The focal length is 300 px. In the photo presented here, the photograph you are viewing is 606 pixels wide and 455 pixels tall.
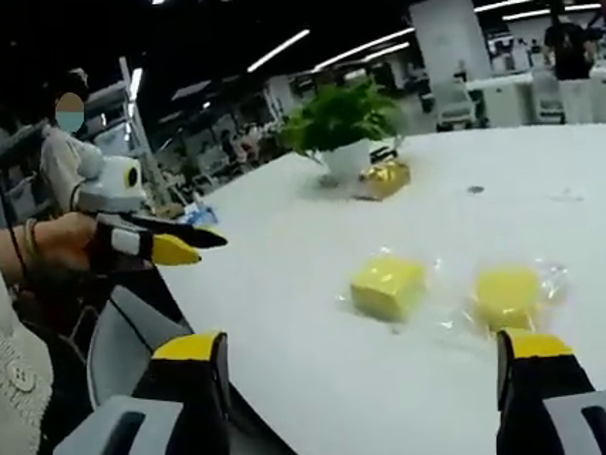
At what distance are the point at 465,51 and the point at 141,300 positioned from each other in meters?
5.749

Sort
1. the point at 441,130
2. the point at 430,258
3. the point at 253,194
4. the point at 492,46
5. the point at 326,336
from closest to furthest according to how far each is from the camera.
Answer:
1. the point at 326,336
2. the point at 430,258
3. the point at 253,194
4. the point at 441,130
5. the point at 492,46

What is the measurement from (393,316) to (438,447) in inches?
7.68

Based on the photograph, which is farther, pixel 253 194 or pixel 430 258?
pixel 253 194

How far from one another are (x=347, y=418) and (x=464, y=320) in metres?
0.177

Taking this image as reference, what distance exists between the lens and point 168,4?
2.567 metres

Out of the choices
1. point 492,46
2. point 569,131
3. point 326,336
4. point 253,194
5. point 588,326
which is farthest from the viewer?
point 492,46

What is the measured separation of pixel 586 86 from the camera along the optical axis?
1.479 m

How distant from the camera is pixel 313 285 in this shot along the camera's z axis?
1.706ft

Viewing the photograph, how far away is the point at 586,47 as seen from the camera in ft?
4.356

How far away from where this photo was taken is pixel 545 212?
39.6 centimetres

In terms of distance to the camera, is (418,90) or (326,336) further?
(418,90)

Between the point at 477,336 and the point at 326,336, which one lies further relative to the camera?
the point at 326,336

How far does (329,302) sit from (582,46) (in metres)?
2.934

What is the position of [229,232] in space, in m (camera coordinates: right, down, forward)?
(-0.248, 0.019, 0.996)

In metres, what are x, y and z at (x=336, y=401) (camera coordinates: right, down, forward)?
(0.028, 0.192, 0.290)

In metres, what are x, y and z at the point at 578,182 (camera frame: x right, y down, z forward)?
(0.546, -0.082, 0.411)

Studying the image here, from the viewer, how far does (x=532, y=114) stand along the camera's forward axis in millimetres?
2367

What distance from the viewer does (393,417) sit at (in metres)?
0.244

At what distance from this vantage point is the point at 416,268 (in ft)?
1.239

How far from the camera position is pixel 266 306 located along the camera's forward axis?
51.6 cm

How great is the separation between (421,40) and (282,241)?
5500 mm

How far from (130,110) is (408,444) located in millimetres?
2770
